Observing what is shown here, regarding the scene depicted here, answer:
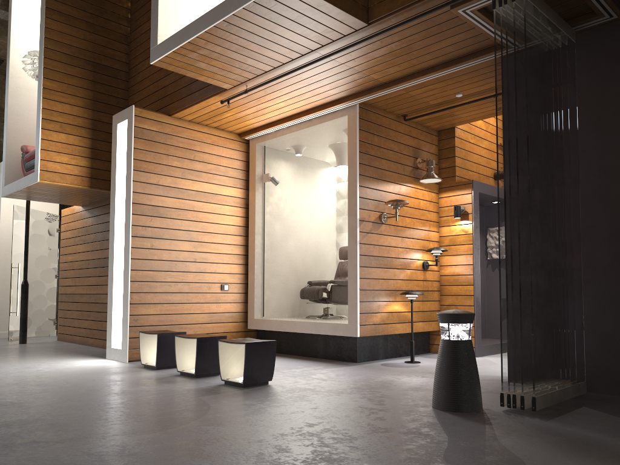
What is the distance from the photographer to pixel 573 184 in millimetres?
4266

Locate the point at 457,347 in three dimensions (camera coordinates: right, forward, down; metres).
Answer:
(1.03, 3.74, 0.62)

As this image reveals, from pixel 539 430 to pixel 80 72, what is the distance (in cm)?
699

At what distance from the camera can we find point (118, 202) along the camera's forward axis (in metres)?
6.65

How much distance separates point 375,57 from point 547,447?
12.3ft

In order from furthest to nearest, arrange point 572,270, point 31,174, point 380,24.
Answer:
point 31,174
point 380,24
point 572,270

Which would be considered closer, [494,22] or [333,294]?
[494,22]

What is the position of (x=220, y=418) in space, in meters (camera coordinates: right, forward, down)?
(-0.58, 3.47, 1.03)

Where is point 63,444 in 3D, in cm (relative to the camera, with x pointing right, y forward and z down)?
(-132, 286, 99)

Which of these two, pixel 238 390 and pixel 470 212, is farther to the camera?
pixel 470 212

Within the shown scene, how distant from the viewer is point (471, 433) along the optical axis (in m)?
3.12

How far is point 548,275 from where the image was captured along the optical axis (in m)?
3.84

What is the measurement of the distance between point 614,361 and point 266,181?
16.0 ft

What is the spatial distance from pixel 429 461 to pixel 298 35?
3672 mm

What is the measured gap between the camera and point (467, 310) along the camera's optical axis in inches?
276

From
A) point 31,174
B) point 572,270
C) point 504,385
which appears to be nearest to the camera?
point 504,385

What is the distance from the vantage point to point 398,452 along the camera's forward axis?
2.73 meters

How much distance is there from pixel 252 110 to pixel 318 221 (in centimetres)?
233

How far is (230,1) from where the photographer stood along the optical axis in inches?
171

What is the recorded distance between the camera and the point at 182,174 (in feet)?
22.7

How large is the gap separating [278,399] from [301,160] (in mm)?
4830

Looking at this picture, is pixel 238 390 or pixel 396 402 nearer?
pixel 396 402

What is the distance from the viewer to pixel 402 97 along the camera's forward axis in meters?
6.15
